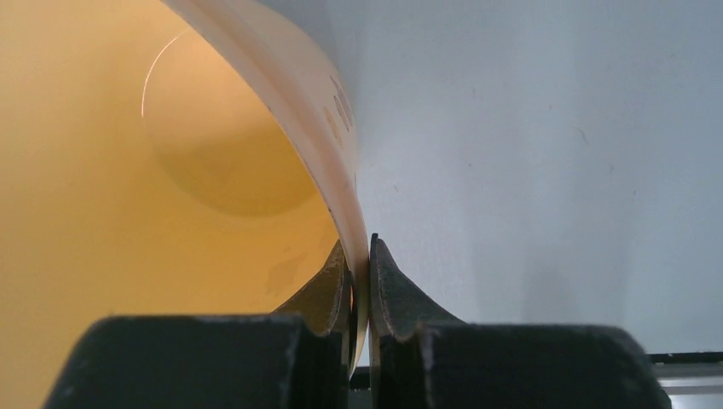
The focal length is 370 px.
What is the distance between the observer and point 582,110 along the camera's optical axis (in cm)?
32.7

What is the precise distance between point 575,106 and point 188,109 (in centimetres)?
31.7

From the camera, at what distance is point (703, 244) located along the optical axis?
338 millimetres

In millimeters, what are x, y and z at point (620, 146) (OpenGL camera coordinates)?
(231, 52, -329)

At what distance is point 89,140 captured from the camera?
0.21m

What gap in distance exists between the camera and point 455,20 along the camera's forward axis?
0.33 metres

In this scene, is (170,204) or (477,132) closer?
(170,204)

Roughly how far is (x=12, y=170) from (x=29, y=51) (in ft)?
0.20

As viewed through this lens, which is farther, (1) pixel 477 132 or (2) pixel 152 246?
(1) pixel 477 132

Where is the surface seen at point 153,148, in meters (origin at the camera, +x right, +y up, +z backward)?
(-0.139, 0.037, -0.240)

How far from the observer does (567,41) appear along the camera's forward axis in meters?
0.32

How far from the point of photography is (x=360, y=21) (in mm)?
338

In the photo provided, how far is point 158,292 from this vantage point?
21.6 centimetres

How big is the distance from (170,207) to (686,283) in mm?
458

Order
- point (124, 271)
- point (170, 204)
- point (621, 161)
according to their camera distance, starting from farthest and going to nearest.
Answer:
point (621, 161), point (170, 204), point (124, 271)

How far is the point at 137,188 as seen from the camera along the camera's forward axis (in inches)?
9.14

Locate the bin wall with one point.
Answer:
[315,128]
